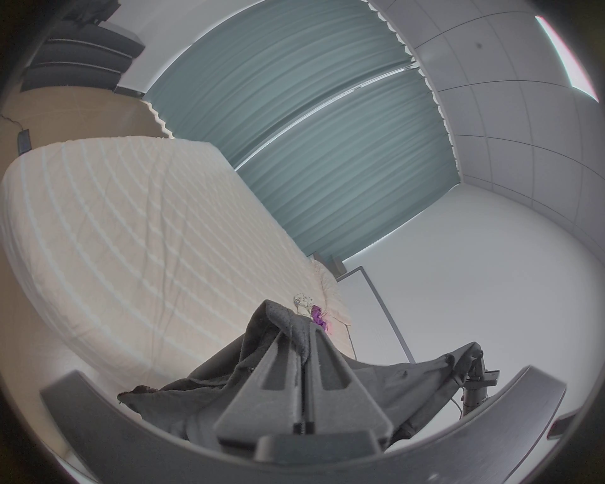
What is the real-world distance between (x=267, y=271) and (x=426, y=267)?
5.105 feet

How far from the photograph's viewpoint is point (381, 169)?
1.713 meters

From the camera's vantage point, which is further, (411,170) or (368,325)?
(411,170)

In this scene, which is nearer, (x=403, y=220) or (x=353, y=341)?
(x=353, y=341)

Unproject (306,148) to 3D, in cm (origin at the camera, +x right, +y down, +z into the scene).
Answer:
(4.7, -97.9, 156.8)

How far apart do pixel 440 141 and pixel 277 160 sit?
2.134 meters

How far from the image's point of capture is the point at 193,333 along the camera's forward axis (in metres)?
0.345

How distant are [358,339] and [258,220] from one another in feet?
4.413

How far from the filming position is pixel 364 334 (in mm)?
1314

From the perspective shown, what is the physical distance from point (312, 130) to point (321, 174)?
476 millimetres

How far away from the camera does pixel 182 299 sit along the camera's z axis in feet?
1.227

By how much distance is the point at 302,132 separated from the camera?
4.881ft

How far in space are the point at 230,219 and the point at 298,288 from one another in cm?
63.8

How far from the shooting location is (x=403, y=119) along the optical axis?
56.63 inches

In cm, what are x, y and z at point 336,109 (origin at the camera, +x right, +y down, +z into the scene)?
(34.9, -136.4, 138.7)

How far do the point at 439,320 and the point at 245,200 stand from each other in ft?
5.925

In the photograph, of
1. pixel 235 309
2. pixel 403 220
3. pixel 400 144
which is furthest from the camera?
pixel 403 220

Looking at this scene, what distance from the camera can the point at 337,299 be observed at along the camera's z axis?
145.9cm

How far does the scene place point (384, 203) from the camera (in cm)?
192.5

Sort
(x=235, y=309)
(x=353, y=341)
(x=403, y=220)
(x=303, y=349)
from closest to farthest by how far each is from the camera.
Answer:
(x=303, y=349), (x=235, y=309), (x=353, y=341), (x=403, y=220)

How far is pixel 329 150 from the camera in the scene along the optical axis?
5.220 feet

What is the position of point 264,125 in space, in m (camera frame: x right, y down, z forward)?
(-0.378, -1.179, 1.416)

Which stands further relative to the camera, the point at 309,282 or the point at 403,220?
the point at 403,220
